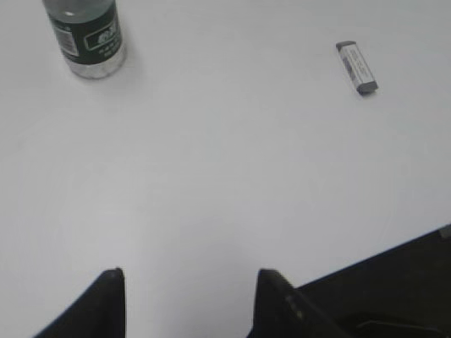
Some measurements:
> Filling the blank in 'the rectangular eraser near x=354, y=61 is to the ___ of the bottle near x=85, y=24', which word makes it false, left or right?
left
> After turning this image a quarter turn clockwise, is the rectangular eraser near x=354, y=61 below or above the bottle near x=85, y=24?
below
